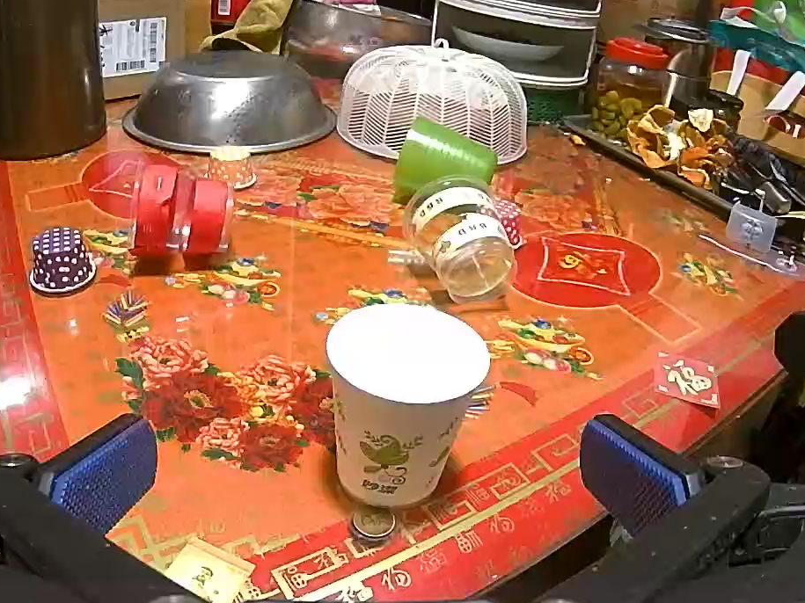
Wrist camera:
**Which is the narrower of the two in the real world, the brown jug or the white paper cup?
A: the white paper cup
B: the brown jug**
A

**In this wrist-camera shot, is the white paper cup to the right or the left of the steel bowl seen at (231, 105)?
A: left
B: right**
B

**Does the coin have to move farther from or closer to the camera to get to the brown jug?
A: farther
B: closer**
A

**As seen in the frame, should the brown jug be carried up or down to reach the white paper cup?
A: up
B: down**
B

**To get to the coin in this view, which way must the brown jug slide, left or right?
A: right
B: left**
A

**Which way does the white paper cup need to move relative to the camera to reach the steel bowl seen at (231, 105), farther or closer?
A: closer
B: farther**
B

